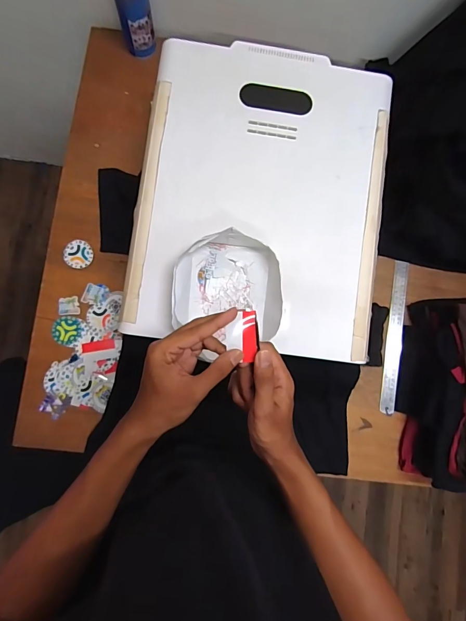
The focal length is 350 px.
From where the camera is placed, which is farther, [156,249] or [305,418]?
[305,418]

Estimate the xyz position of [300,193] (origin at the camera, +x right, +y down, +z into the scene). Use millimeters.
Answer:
(111, -192, 570)

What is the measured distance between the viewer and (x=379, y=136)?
0.592 metres

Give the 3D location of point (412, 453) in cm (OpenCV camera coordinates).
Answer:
(35.7, 28.5, 69.2)

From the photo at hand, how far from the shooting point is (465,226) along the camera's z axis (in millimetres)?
627

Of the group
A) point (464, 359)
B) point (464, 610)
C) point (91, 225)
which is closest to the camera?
point (464, 359)

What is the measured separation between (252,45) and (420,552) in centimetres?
187.7

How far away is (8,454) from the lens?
55.87 inches

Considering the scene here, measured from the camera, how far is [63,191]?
2.340ft

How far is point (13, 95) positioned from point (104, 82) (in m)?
1.046

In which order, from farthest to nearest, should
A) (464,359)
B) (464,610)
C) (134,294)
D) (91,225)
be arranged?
(464,610), (91,225), (464,359), (134,294)

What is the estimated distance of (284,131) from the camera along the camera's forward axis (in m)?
0.585

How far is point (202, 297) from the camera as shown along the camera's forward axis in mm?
545

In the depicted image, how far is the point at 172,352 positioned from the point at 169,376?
0.025 m

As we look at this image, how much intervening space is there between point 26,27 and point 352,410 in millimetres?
1842

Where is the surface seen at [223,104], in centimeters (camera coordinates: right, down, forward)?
(-1.6, -34.4, 58.0)

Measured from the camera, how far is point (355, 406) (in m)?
0.718

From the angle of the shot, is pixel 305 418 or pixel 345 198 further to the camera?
pixel 305 418

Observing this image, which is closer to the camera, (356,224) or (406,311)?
(356,224)

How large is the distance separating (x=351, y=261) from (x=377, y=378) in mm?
290

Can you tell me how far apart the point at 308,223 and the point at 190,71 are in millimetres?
324

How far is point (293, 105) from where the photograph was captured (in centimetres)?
59.0

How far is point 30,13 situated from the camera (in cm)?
137.0
